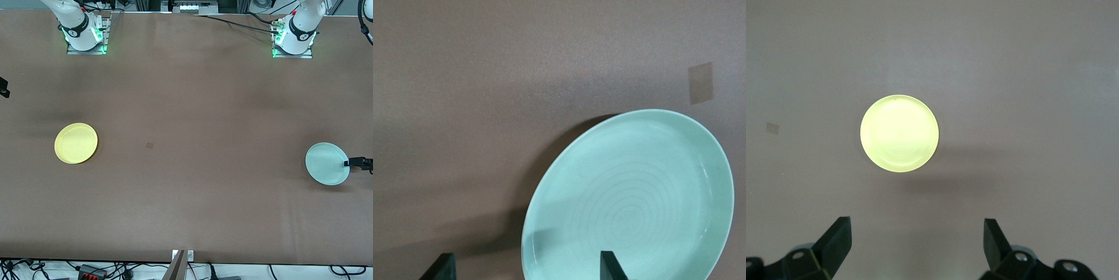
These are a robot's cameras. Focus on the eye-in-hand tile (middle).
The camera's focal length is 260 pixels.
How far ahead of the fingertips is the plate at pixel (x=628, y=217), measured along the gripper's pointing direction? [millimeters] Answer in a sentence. The approach depth from the fingertips to the plate at pixel (x=628, y=217) is about 43 millimeters.
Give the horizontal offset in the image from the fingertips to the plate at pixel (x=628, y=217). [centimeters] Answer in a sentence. The left/right gap between the gripper fingers and the plate at pixel (x=628, y=217) measures 7.8 centimeters right.
